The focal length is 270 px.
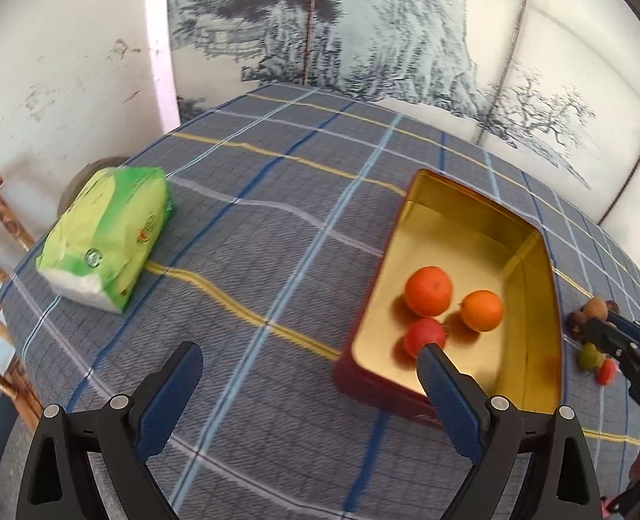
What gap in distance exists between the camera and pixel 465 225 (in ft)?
0.972

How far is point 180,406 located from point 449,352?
19.7 centimetres

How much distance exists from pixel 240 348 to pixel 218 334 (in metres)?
0.019

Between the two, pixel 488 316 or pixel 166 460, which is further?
pixel 488 316

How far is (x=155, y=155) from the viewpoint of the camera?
1.059 feet

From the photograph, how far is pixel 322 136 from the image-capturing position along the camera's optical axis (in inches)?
15.55

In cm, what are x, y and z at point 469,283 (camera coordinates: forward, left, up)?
(24.4, -15.0, -2.3)

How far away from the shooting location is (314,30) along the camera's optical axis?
508 mm

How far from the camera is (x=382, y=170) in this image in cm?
34.8

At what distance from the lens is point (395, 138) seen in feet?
1.411

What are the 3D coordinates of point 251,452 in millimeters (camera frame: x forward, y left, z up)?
(134, 41, -119)

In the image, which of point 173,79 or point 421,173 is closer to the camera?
point 421,173

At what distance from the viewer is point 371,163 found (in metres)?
0.357

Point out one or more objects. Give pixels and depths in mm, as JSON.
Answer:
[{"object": "tomato", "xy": [424, 335], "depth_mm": 174}, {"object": "gold tin", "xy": [526, 250], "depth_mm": 265}, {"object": "green tissue pack", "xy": [107, 237], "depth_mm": 164}, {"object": "plaid-clothed counter", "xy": [263, 241], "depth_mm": 229}, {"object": "ink-landscape screen", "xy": [352, 32], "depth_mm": 490}]

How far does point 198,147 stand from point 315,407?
358 millimetres

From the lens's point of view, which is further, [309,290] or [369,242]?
[369,242]

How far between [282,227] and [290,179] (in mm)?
95

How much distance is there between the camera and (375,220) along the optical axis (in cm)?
27.9
